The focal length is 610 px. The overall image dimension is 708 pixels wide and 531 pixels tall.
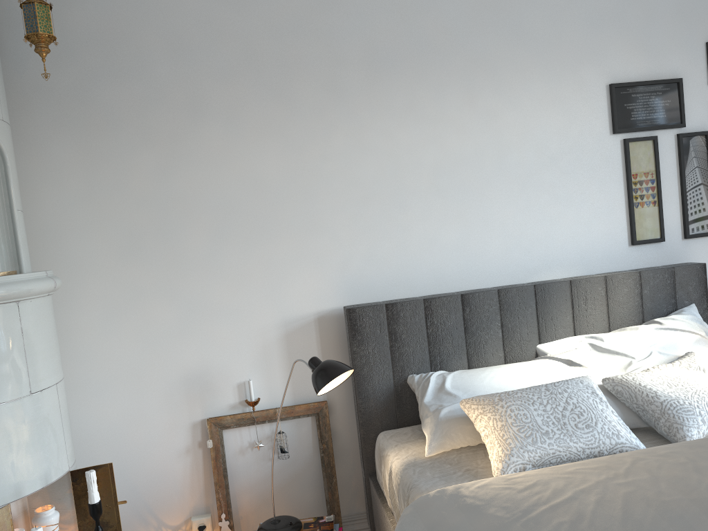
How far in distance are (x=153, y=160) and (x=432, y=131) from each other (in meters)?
1.22

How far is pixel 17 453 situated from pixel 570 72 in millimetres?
2714

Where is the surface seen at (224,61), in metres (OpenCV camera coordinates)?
(-0.55, -0.91, 2.61)

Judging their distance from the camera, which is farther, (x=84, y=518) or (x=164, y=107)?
(x=164, y=107)

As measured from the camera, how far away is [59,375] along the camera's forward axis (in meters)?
2.19

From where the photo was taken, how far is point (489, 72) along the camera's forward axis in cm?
278

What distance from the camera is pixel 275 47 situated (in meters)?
2.64

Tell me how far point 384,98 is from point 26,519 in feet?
7.21

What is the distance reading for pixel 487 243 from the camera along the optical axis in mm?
2823

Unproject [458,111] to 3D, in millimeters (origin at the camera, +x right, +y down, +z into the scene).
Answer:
(470, -746, 2769)

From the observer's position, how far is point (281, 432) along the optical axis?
105 inches

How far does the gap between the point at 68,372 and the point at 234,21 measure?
1644mm

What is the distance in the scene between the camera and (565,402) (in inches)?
82.5

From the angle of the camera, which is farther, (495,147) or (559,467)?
(495,147)

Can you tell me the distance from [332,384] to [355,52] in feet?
4.76

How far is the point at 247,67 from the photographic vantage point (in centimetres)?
263

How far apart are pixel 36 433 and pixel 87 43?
1559 mm

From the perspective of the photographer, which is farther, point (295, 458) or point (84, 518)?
point (295, 458)

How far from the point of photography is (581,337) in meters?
2.71

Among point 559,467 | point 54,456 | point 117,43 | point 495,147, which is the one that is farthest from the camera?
point 495,147

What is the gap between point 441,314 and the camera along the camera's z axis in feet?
8.66

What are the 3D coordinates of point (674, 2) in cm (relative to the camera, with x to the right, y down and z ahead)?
(151, -129, 289)

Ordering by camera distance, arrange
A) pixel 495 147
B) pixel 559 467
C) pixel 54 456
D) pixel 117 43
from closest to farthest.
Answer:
pixel 559 467, pixel 54 456, pixel 117 43, pixel 495 147
